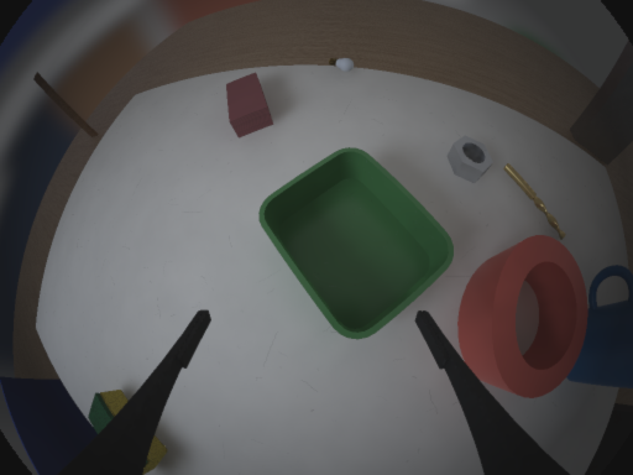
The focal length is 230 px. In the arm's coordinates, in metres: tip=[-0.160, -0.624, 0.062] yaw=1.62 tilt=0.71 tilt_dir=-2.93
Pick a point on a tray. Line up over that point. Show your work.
Tray: at (356, 240)
Spot straight below the gripper: (327, 318)
Gap right in the image ≈ 0.024 m
Gap up in the image ≈ 0.058 m
Image right, in the arm's axes = (cos(yaw), sin(yaw)) = (cos(1.62), sin(1.62)) = (-0.049, 0.999)
Image up, in the arm's axes = (-sin(yaw), cos(yaw)) = (-0.999, -0.049)
Move = gap right × image right + gap up × image up = 0.024 × (-0.049, 0.999) + 0.058 × (-0.999, -0.049) = (-0.059, 0.021) m
New position = tip + move = (-0.160, -0.624) + (-0.059, 0.021) = (-0.219, -0.603) m
Length of the move = √((-0.059)² + 0.021²) = 0.063 m
Lined up before the move (within 0.02 m)? 0.063 ≥ 0.02, so no
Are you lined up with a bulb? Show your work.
Bulb: at (343, 63)
Spot straight below the gripper: (327, 318)
Gap right in the image ≈ 0.031 m
Gap up in the image ≈ 0.299 m
Image right, in the arm's axes = (cos(yaw), sin(yaw)) = (cos(1.62), sin(1.62)) = (-0.049, 0.999)
Image up, in the arm's axes = (-sin(yaw), cos(yaw)) = (-0.999, -0.049)
Move = gap right × image right + gap up × image up = 0.031 × (-0.049, 0.999) + 0.299 × (-0.999, -0.049) = (-0.300, 0.016) m
New position = tip + move = (-0.160, -0.624) + (-0.300, 0.016) = (-0.460, -0.608) m
Length of the move = √((-0.300)² + 0.016²) = 0.300 m
Lined up (within 0.02 m)? 0.300 ≥ 0.02, so no
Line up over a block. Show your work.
Block: at (247, 105)
Spot straight below the gripper: (327, 318)
Gap right in the image ≈ -0.080 m
Gap up in the image ≈ 0.209 m
Image right, in the arm's axes = (cos(yaw), sin(yaw)) = (cos(1.62), sin(1.62)) = (-0.049, 0.999)
Image up, in the arm's axes = (-sin(yaw), cos(yaw)) = (-0.999, -0.049)
Move = gap right × image right + gap up × image up = -0.080 × (-0.049, 0.999) + 0.209 × (-0.999, -0.049) = (-0.205, -0.090) m
New position = tip + move = (-0.160, -0.624) + (-0.205, -0.090) = (-0.365, -0.714) m
Length of the move = √((-0.205)² + (-0.090)²) = 0.224 m
Lined up before the move (within 0.02 m)? 0.224 ≥ 0.02, so no
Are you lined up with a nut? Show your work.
Nut: at (472, 152)
Spot straight below the gripper: (327, 318)
Gap right in the image ≈ 0.151 m
Gap up in the image ≈ 0.142 m
Image right, in the arm's axes = (cos(yaw), sin(yaw)) = (cos(1.62), sin(1.62)) = (-0.049, 0.999)
Image up, in the arm's axes = (-sin(yaw), cos(yaw)) = (-0.999, -0.049)
Move = gap right × image right + gap up × image up = 0.151 × (-0.049, 0.999) + 0.142 × (-0.999, -0.049) = (-0.149, 0.144) m
New position = tip + move = (-0.160, -0.624) + (-0.149, 0.144) = (-0.309, -0.480) m
Length of the move = √((-0.149)² + 0.144²) = 0.207 m
Lined up (within 0.02 m)? 0.207 ≥ 0.02, so no
